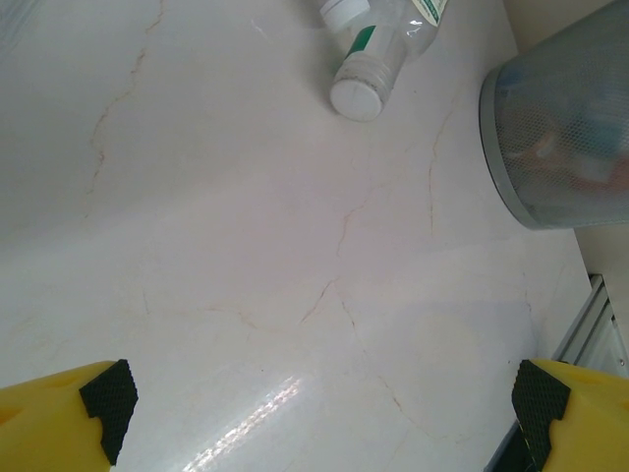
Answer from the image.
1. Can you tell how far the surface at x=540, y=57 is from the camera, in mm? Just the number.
398
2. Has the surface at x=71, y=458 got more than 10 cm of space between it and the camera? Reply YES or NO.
NO
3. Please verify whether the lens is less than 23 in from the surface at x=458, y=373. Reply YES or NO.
YES
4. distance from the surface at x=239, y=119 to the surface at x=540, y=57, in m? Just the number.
0.34
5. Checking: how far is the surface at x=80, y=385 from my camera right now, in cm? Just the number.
8
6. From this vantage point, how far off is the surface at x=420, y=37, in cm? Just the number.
28
